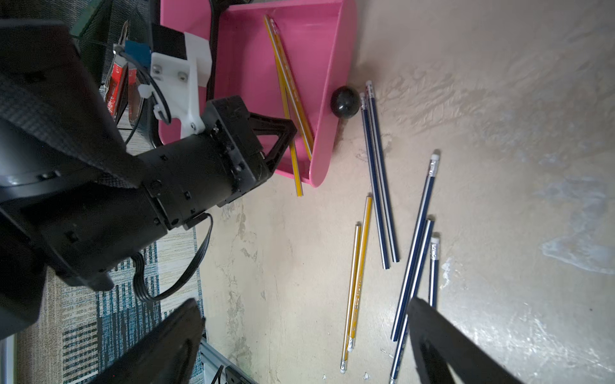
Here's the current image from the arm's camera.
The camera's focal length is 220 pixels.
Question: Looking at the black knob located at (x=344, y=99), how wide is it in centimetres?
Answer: 3.0

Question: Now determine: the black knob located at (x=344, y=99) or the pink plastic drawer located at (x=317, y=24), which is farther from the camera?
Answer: pink plastic drawer

